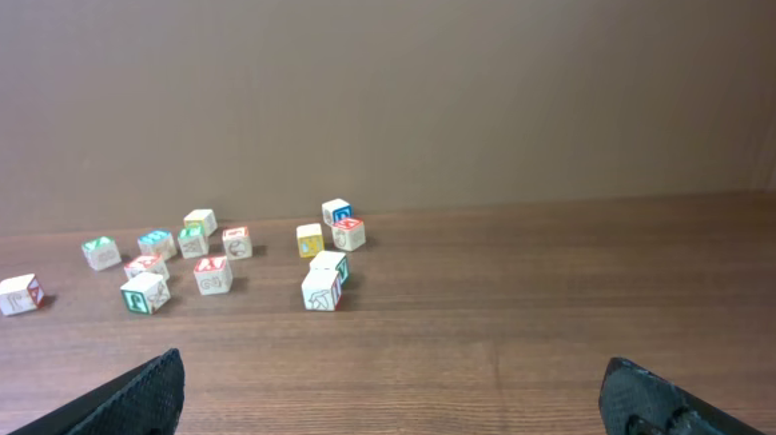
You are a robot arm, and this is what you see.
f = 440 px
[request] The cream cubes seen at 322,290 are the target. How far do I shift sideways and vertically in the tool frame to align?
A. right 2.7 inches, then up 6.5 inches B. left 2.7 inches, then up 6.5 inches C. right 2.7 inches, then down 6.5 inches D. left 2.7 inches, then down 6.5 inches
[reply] D
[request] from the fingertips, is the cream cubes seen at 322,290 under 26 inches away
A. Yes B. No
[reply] A
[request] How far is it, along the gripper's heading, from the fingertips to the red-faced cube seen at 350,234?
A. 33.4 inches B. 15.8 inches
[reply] B
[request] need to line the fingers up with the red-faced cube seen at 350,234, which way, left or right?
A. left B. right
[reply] A
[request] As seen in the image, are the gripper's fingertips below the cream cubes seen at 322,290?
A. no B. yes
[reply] B
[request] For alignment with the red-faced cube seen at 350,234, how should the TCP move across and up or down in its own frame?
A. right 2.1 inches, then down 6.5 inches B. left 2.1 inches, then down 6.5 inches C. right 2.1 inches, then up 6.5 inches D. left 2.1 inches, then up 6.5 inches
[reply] B
